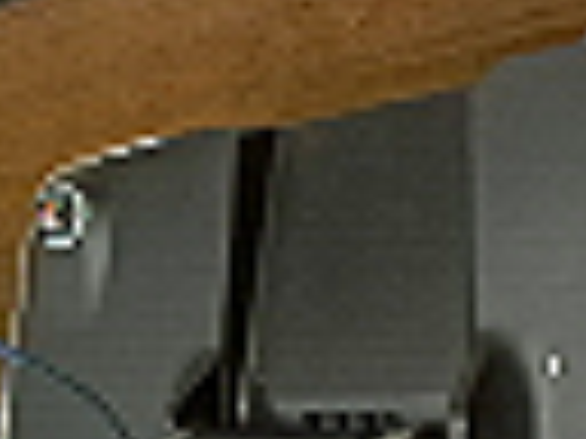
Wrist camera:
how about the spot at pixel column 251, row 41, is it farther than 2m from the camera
no
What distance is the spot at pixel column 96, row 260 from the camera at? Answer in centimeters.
It's 69.4cm away.
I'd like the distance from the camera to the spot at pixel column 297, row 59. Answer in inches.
Approximately 35.0in.
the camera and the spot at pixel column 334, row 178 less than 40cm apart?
no
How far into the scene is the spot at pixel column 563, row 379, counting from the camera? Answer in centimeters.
The spot at pixel column 563, row 379 sits about 45.1cm away.
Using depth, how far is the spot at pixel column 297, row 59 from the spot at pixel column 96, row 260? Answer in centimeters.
Around 32.8cm.
